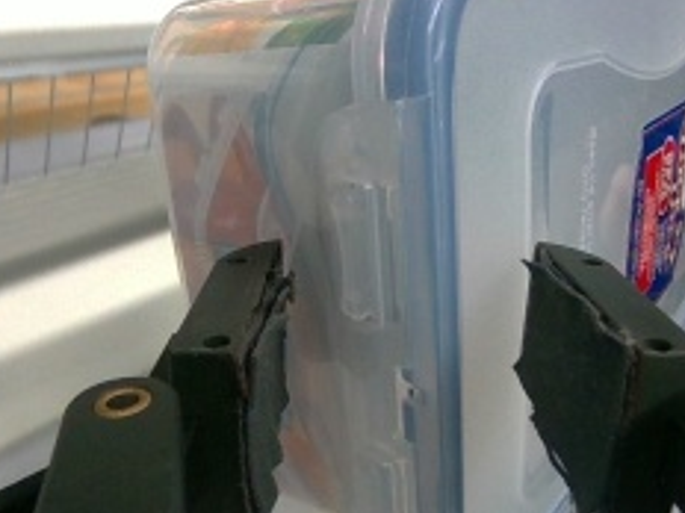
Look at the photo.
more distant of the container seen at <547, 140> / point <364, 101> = The container seen at <547, 140>.
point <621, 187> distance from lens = 7 in.
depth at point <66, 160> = 16 in.
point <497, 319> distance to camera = 5 in.
